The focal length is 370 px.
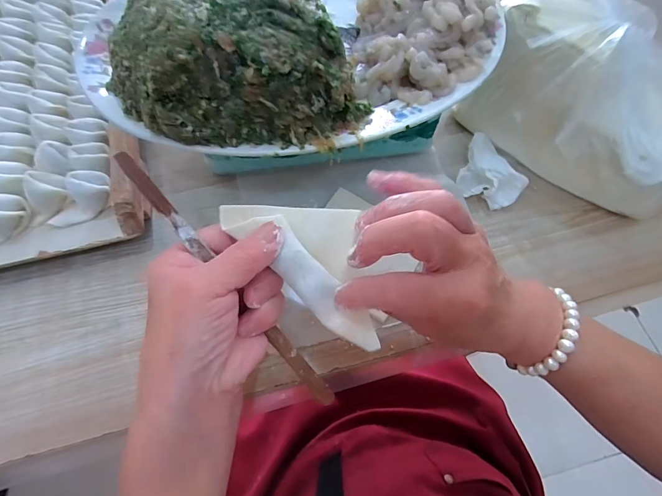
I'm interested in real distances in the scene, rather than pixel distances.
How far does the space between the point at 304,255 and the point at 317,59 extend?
0.127 metres

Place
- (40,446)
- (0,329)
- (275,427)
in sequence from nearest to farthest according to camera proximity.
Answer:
1. (40,446)
2. (0,329)
3. (275,427)

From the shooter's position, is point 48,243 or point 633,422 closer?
point 633,422

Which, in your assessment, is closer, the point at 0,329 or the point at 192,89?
the point at 192,89

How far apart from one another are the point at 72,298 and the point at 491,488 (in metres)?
0.419

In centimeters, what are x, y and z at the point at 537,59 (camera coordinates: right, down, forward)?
(16.5, -15.0, 29.6)

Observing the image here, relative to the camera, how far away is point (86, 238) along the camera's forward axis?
1.029ft

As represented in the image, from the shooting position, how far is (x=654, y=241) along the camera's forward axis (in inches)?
13.76

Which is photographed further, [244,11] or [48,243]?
[48,243]

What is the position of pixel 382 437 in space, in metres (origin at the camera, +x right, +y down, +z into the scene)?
(0.062, 0.225, 0.439)

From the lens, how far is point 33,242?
30.9 centimetres

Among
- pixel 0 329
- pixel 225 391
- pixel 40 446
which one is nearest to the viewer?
pixel 225 391

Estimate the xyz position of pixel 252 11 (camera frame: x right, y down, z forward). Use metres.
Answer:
(-0.047, -0.142, 0.223)

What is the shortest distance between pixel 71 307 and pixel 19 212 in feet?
0.291

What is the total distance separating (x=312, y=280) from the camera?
220 mm

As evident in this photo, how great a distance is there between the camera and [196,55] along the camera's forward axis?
0.729 feet

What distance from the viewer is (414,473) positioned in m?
0.359

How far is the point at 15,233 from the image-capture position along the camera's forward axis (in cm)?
30.9

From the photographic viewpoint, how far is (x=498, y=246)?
348 millimetres

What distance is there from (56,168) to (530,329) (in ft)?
1.287

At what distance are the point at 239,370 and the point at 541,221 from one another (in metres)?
0.304

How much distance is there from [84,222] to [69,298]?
0.217 feet

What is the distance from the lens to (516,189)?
1.139 feet
